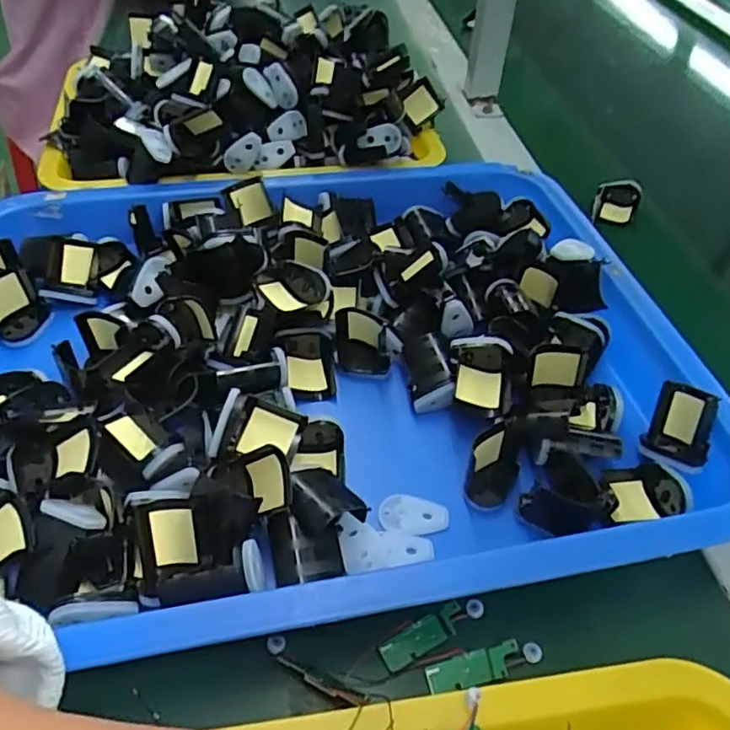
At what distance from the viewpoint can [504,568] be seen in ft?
0.859

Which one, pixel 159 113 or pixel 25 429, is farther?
pixel 159 113

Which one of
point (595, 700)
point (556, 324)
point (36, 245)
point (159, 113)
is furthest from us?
point (159, 113)

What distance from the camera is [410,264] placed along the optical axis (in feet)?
1.374

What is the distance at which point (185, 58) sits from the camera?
509mm

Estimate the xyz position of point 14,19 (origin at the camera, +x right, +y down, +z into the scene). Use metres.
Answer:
(-0.532, -0.524, 0.926)

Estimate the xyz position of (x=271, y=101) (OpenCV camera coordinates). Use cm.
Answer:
(-7.8, -21.9, 50.8)

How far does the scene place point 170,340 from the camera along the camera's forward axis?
345mm

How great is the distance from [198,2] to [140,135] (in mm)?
152

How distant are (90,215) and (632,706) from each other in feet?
1.446

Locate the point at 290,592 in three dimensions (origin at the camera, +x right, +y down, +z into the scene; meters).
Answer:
(-0.031, 0.094, 0.251)

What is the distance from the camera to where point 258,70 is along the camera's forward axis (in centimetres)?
50.5

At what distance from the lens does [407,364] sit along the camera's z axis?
37.8cm

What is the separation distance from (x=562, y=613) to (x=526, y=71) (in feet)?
4.671

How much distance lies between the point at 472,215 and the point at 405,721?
1.115 ft

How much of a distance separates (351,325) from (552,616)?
0.194 metres

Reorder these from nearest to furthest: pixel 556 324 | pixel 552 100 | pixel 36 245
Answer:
pixel 556 324 → pixel 36 245 → pixel 552 100

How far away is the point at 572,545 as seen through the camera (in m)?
0.271

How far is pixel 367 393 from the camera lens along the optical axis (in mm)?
380

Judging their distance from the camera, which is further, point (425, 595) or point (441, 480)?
point (441, 480)

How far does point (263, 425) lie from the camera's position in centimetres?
32.6

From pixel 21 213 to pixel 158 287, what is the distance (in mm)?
138

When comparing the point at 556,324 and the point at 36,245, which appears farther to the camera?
the point at 36,245
